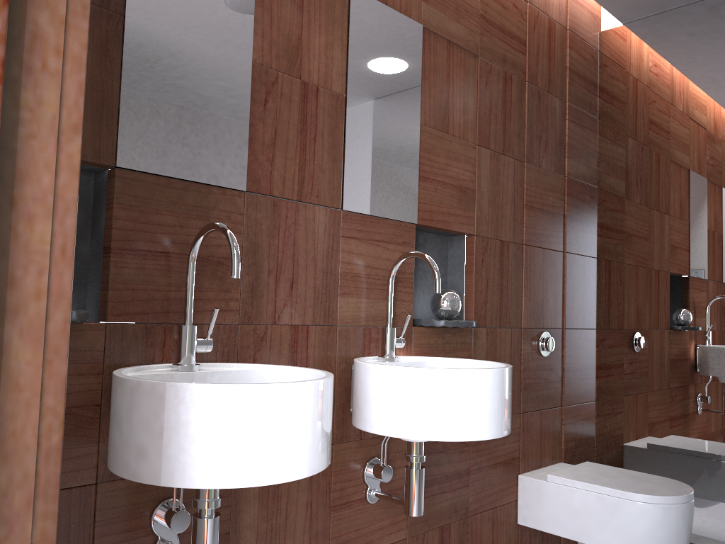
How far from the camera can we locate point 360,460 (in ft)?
5.77

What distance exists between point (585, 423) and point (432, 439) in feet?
4.93

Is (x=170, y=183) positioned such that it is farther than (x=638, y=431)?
No

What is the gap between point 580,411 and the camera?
2.67 meters

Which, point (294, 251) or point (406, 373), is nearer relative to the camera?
point (406, 373)

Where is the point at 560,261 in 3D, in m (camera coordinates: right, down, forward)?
(0.82, -0.04, 2.59)

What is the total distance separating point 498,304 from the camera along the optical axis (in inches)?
89.2

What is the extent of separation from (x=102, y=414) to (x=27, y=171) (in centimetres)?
83

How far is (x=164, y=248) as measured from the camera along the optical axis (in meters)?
1.36

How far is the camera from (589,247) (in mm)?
2762

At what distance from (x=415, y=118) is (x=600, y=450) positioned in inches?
67.9

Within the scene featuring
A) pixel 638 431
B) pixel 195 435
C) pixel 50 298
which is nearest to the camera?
pixel 50 298

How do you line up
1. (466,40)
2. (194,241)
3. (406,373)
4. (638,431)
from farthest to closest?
1. (638,431)
2. (466,40)
3. (406,373)
4. (194,241)

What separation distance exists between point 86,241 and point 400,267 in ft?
2.93

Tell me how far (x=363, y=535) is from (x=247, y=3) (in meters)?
1.44

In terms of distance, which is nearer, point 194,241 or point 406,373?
point 194,241

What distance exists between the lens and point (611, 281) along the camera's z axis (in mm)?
2767

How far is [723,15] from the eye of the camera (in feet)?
8.26

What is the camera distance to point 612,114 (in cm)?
282

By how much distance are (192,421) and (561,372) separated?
1.92 m

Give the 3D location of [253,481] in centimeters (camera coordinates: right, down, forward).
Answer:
(-18, 34, 102)

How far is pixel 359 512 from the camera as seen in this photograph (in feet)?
5.74

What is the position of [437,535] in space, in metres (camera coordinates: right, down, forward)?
(0.24, 0.83, 1.99)
